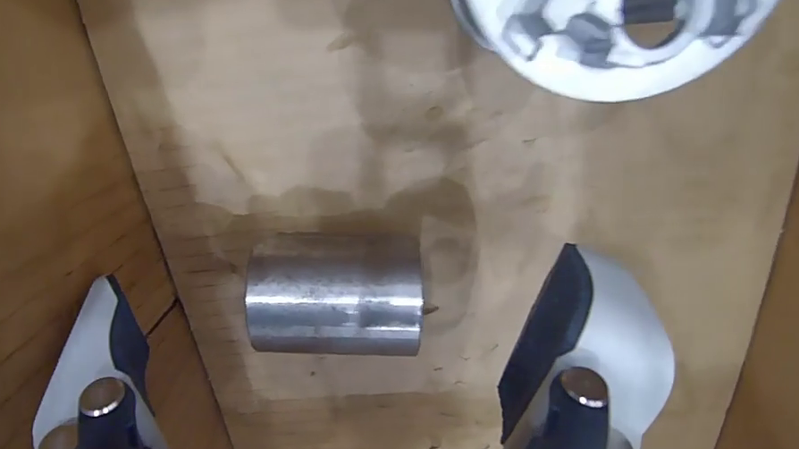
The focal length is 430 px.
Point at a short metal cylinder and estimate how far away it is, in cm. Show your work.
Position in the image: (332, 307)
Edge pixels: (245, 295), (424, 295)
Apparent size = 424 − 245 = 179 px
Real size ≈ 5.2 cm
Distance from the camera = focal length × real size ÷ apparent size = 430 × 5.2 ÷ 179 = 12.5 cm
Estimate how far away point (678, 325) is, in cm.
15.7
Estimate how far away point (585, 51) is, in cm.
7.1
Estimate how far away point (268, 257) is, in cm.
13.0
